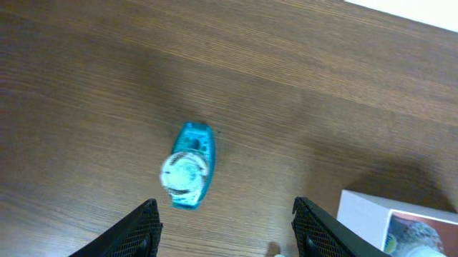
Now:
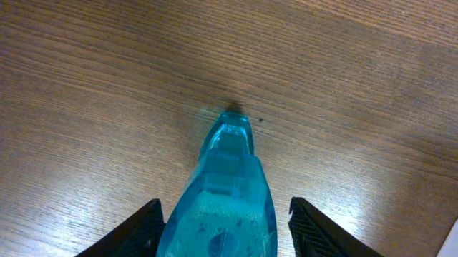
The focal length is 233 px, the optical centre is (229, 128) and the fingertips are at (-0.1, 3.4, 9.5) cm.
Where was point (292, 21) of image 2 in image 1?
[233, 79]
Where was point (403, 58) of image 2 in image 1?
[292, 97]
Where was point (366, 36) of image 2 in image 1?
[272, 85]
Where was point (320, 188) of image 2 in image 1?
[259, 174]
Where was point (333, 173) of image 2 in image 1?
[265, 164]
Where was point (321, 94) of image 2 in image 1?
[251, 116]
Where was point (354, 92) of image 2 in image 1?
[269, 114]
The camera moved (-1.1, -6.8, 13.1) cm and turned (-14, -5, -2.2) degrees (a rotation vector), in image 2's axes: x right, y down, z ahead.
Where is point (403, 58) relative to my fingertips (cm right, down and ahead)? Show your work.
In image 1: (292, 97)
Lens distortion: small
With the camera's turn undone = (292, 97) rotated by (14, 5, 2.2) degrees = (322, 37)
Shift in x = 322 − 403 = -81 px
Pixels from centre = 322 − 229 = 93 px
Depth = (focal length × move right − pixels from centre × move ahead) ÷ shift = (233 × (-1.1) − 93 × 13.1) ÷ (-81) = (-256.3 − 1218.3) ÷ (-81) = -1474.6 ÷ (-81) = 18.2 cm
Right of the camera ≈ 13.7 cm
Down from the camera ≈ -5.6 cm
From the fingertips = (right, down, depth) − fingertips = (13.7, -5.6, 18.2) − (-0.1, 3.4, 9.5) = (13.8, -9.0, 8.7) cm
Is that point where the fingertips would close? no
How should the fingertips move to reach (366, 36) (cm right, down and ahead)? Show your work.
In image 1: (272, 85)
Lens distortion: small
With the camera's turn undone = (272, 85) rotated by (14, 5, 2.2) degrees = (301, 23)
Shift in x = 301 − 366 = -65 px
Pixels from centre = 301 − 229 = 72 px
Depth = (focal length × move right − pixels from centre × move ahead) ÷ shift = (233 × (-1.1) − 72 × 13.1) ÷ (-65) = (-256.3 − 943.2) ÷ (-65) = -1199.5 ÷ (-65) = 18.5 cm
Right of the camera ≈ 11.0 cm
Down from the camera ≈ -7.5 cm
From the fingertips = (right, down, depth) − fingertips = (11.0, -7.5, 18.5) − (-0.1, 3.4, 9.5) = (11.1, -10.9, 9.0) cm
Is that point where the fingertips would close? no
